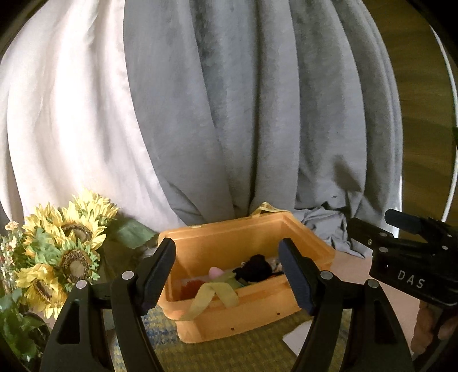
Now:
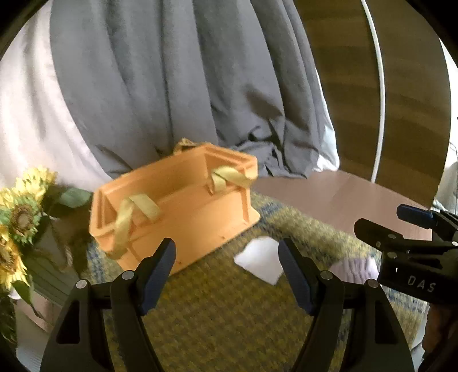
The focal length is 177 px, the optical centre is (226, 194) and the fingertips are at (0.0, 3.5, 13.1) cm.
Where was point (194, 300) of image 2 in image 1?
[236, 364]
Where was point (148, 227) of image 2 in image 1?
[220, 308]
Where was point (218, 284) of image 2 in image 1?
[262, 355]
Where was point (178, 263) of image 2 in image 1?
[230, 329]
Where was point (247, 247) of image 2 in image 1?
[296, 328]
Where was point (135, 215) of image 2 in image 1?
[213, 303]
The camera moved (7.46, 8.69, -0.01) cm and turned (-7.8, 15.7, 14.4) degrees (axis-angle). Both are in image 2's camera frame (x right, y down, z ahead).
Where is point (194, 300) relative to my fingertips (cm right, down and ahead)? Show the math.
Same point in image 1: (236, 364)
Lens distortion: too large to triangulate
Depth ≈ 23.3 cm
Right of the camera ≈ -5.0 cm
Down from the camera ≈ 16.1 cm
Offset = (right, down, depth) - fingertips = (-5.0, 16.1, 23.3) - (0.0, 3.5, 13.1) = (-5.0, 12.6, 10.2) cm
Is that point where the fingertips would close? no
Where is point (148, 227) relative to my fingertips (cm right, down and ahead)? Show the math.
Same point in image 1: (220, 308)
Lens distortion: too large to triangulate
Depth ≈ 22.0 cm
Right of the camera ≈ -10.6 cm
Down from the camera ≈ 4.3 cm
Offset = (right, down, depth) - fingertips = (-10.6, 4.3, 22.0) - (0.0, 3.5, 13.1) = (-10.6, 0.8, 8.9) cm
Is that point where the fingertips would close? no
